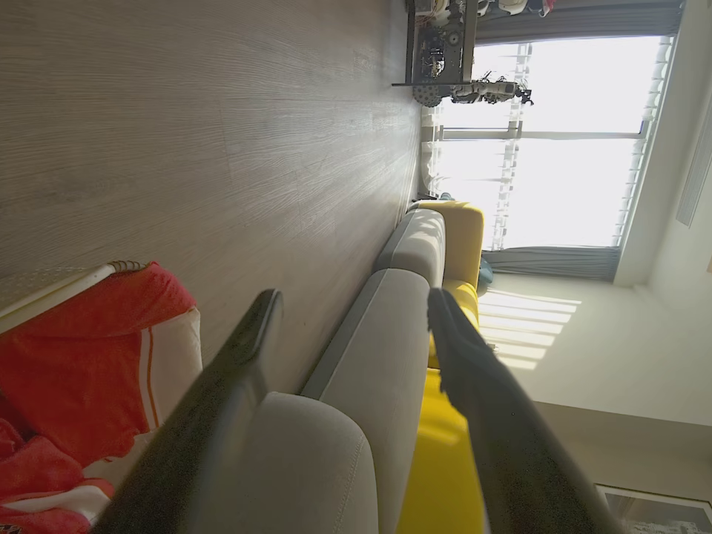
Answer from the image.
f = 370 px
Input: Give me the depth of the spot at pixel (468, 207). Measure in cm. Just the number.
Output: 299.6
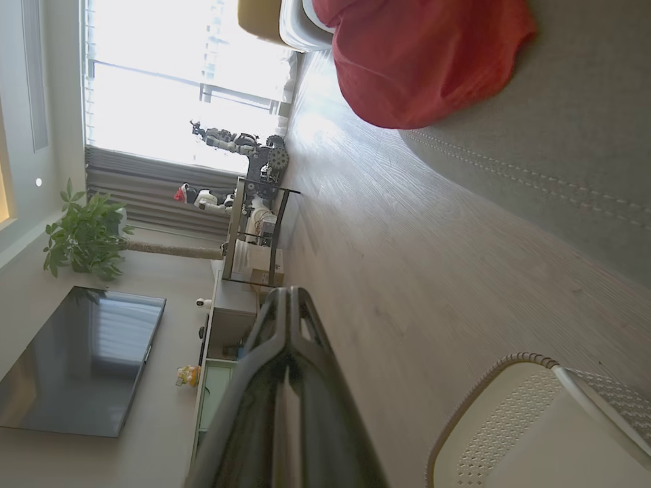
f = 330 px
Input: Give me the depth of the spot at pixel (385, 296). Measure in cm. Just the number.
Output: 107.0
